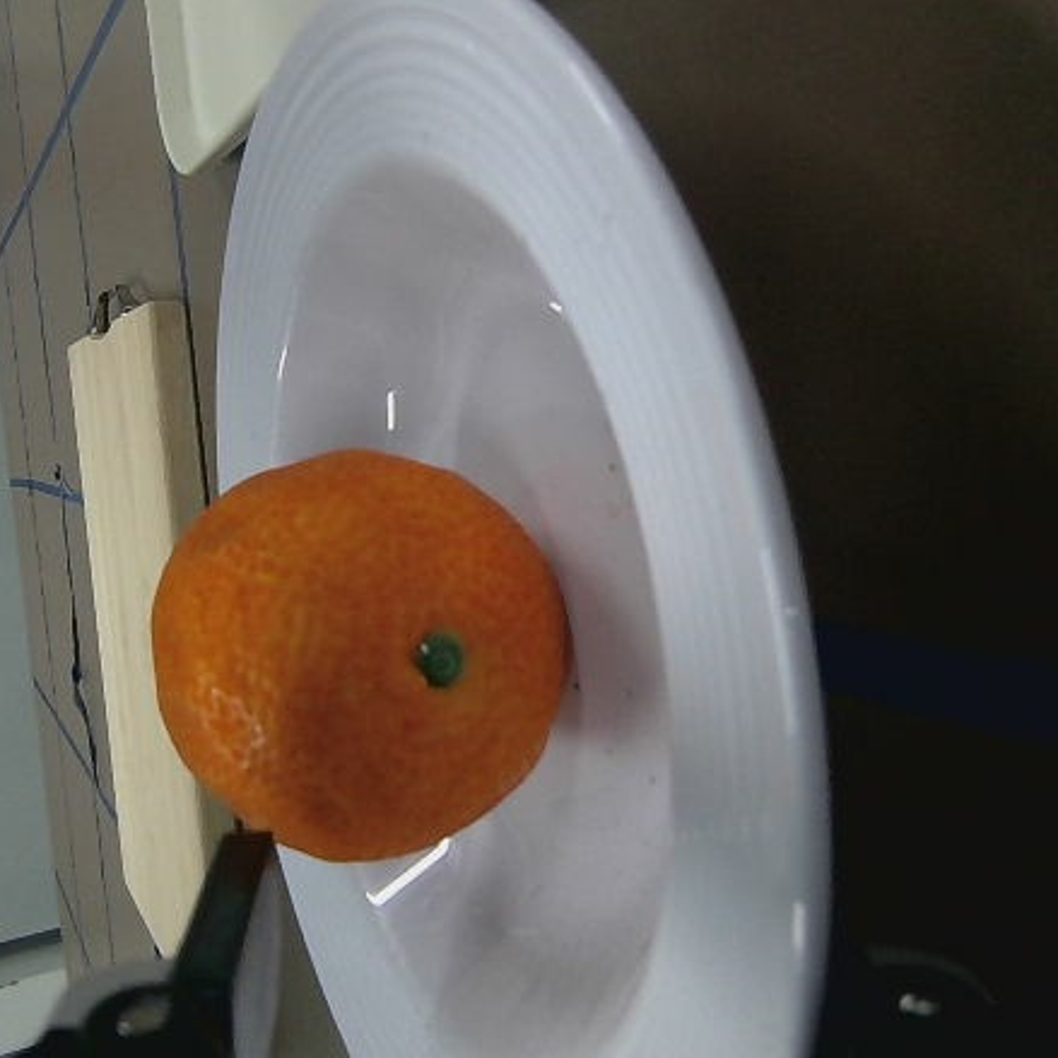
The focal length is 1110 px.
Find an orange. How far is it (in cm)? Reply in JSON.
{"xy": [365, 647], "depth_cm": 16.6}
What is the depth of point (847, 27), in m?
0.133
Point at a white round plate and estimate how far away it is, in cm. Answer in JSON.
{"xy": [471, 285], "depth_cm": 20.3}
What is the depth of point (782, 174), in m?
0.145
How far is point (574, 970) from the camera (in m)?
0.193
